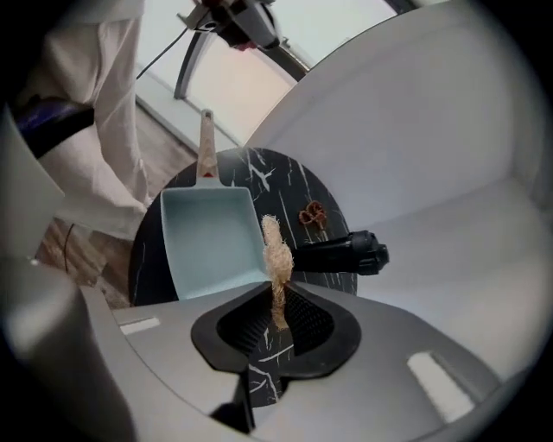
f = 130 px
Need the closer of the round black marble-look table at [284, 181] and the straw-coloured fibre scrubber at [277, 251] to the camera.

The straw-coloured fibre scrubber

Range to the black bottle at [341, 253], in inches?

9.5 inches

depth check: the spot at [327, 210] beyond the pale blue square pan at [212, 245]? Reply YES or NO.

YES

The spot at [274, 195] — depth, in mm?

359 millimetres

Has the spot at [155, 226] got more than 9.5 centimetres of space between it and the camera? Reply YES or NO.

YES

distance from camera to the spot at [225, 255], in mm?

228 millimetres

